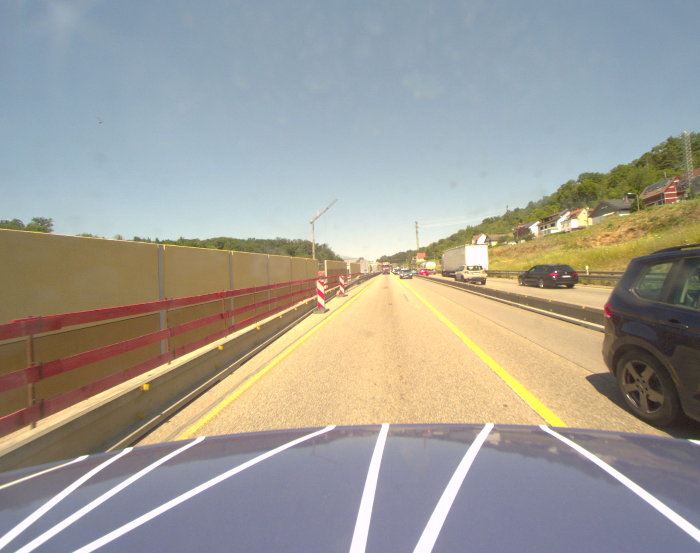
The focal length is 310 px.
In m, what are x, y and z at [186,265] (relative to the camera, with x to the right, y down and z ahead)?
(-6.53, -0.47, 13.55)

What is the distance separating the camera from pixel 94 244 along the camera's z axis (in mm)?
9685

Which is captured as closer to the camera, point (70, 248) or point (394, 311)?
point (70, 248)

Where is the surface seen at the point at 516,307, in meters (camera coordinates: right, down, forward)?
(5.98, 1.10, 10.30)

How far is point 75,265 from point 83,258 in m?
0.30

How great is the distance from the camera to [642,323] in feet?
9.90

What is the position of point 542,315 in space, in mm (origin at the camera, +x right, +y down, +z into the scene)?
(5749, 1141, 8478)

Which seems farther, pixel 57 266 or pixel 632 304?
pixel 57 266

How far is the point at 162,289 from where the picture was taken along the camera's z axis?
40.1 feet

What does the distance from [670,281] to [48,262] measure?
38.8ft

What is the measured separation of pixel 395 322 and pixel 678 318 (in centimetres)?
732

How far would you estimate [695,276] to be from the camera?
2.17 meters

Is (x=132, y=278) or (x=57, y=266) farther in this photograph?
(x=132, y=278)

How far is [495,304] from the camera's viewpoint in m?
12.4

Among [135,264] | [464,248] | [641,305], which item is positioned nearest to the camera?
[641,305]

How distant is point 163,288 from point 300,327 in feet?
20.3

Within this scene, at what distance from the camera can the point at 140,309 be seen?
11.2 m

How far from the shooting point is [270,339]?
23.7ft

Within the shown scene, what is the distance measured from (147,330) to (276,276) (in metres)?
12.2

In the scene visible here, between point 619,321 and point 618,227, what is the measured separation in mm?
57806

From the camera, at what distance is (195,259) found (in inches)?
557

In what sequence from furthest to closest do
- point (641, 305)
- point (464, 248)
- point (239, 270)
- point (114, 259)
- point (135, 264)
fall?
point (464, 248), point (239, 270), point (135, 264), point (114, 259), point (641, 305)

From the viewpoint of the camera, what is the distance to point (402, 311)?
38.4 feet
